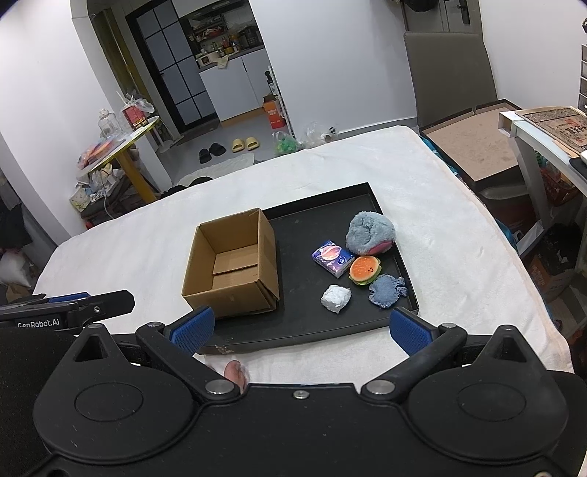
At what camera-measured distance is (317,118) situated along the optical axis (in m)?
1.74

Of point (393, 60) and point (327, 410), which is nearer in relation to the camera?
point (327, 410)

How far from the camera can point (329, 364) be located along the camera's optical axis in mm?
410

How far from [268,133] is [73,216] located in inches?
69.03

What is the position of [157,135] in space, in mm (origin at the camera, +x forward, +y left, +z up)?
(2972, 1822, 1341)

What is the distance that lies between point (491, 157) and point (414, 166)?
0.26 metres

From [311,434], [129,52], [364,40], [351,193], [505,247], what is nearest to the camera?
[311,434]

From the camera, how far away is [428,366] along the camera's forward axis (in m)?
0.06

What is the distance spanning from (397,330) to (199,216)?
31.74 inches

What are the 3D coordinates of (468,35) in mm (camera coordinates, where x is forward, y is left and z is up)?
(680, -651, 795)

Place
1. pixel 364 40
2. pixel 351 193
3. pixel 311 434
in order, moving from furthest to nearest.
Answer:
pixel 364 40
pixel 351 193
pixel 311 434

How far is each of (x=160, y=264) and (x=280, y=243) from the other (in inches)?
14.82

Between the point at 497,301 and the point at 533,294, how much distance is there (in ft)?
0.27

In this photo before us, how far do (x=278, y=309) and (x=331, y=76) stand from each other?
62.47 inches

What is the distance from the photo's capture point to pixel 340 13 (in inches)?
48.12

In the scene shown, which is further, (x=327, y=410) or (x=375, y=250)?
(x=375, y=250)

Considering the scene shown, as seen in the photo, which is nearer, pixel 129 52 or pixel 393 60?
pixel 393 60

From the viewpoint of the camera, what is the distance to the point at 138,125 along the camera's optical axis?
1144mm

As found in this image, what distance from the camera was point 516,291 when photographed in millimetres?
370

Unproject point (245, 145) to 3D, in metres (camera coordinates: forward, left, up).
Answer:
(2.238, 0.475, 0.826)

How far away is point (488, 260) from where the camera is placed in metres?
0.43

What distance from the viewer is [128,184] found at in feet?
5.01

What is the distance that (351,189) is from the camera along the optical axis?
25.40 inches
